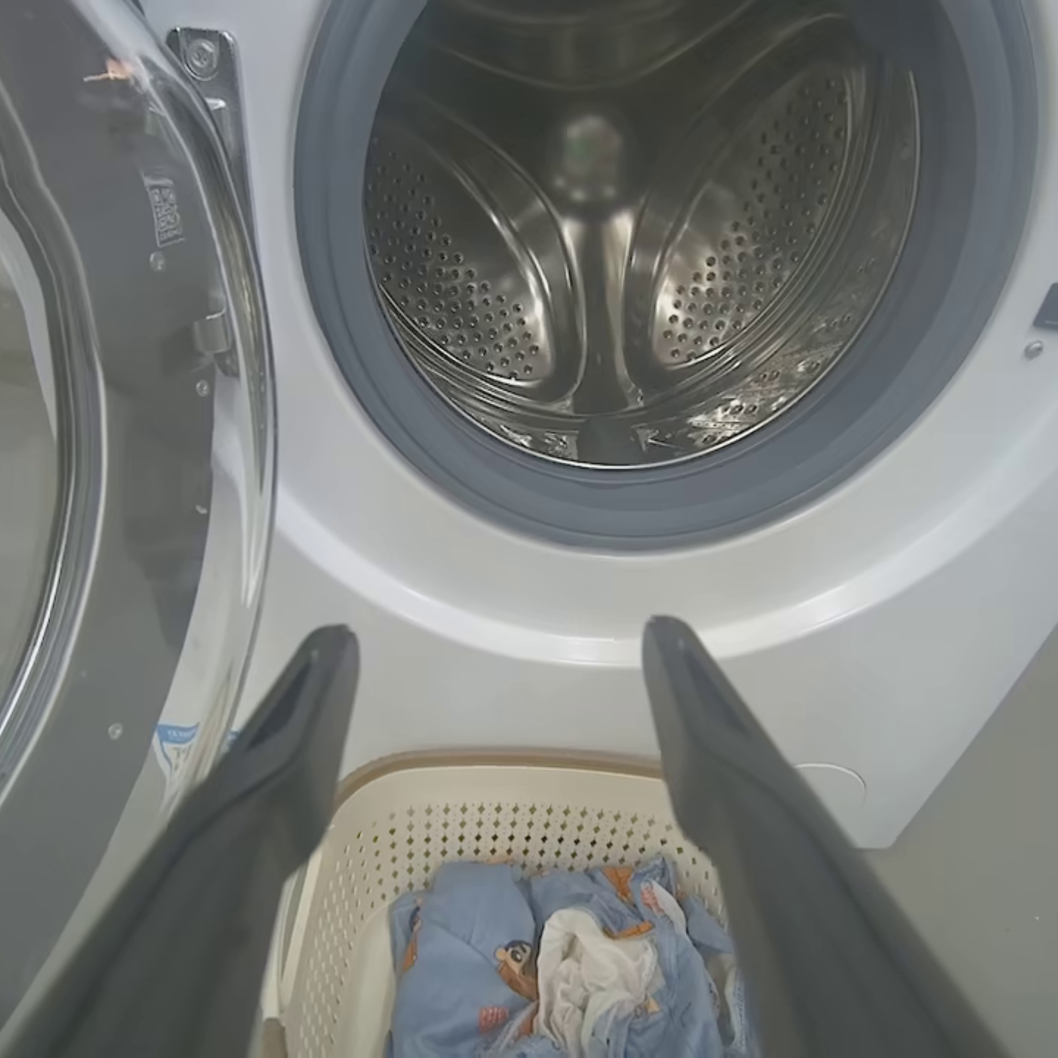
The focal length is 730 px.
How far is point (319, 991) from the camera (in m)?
0.395
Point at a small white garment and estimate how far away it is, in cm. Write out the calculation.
Position in the image: (601, 979)
Endpoints: (537, 982), (661, 984)
Apparent size = √((661 − 537)² + (984 − 982)²) = 124 px
Real size ≈ 7.0 cm
Distance = focal length × real size ÷ apparent size = 730 × 7.0 ÷ 124 = 41.2 cm
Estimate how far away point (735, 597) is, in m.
0.440
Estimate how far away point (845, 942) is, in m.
0.062
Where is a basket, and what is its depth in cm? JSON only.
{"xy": [542, 813], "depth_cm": 49.9}
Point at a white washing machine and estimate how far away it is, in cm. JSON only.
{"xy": [569, 313], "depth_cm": 64.4}
